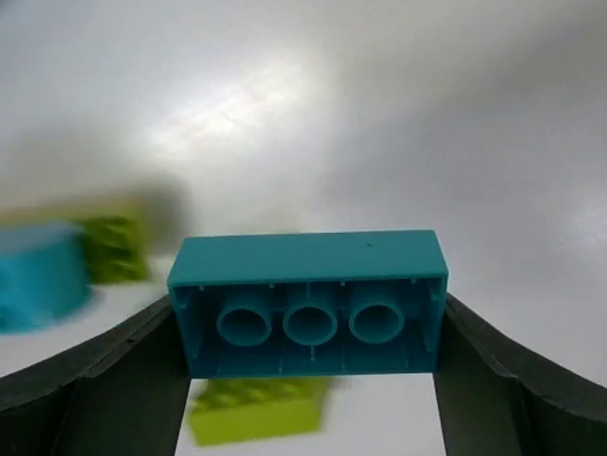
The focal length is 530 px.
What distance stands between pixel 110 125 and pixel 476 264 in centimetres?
16.5

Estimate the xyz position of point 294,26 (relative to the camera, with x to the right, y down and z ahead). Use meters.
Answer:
(-0.003, -0.076, 0.200)

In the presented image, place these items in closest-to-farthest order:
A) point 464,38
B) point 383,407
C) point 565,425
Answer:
1. point 565,425
2. point 464,38
3. point 383,407

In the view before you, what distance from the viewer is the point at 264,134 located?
21.7cm

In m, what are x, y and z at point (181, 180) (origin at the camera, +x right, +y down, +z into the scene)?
(-0.052, -0.020, 0.232)

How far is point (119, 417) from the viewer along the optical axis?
0.313ft

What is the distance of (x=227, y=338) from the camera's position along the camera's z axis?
0.128 m

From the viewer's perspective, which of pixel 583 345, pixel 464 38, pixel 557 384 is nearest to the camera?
pixel 557 384

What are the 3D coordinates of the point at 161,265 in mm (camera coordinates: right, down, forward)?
(-65, 18, 249)

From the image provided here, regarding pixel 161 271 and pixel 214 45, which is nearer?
pixel 214 45

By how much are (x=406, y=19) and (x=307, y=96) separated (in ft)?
0.153

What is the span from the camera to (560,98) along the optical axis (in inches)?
7.50

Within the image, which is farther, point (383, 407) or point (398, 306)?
point (383, 407)

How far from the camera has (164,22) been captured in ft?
0.687

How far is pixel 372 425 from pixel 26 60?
226 mm

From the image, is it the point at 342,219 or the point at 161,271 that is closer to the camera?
the point at 342,219

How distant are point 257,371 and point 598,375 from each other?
172 mm

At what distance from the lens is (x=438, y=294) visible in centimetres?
12.0

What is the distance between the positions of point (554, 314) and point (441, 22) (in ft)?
0.425

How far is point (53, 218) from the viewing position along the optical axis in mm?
244

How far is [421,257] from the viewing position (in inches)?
4.85

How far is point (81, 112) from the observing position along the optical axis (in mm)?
229

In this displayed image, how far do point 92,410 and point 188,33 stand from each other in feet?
0.532
